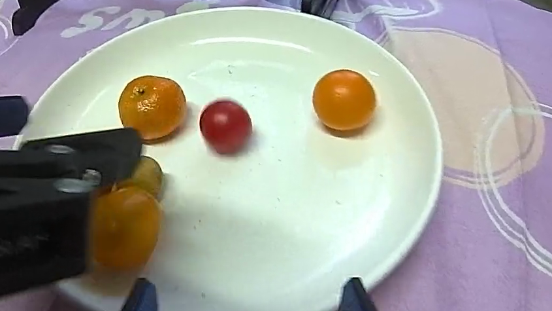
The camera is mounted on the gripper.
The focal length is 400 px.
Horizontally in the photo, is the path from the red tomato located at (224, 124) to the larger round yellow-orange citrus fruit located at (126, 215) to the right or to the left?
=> Left.
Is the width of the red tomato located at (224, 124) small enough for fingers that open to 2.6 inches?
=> Yes.
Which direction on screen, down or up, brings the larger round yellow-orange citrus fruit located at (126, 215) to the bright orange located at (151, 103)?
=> Up.
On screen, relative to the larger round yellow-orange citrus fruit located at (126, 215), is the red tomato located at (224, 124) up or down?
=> Up.
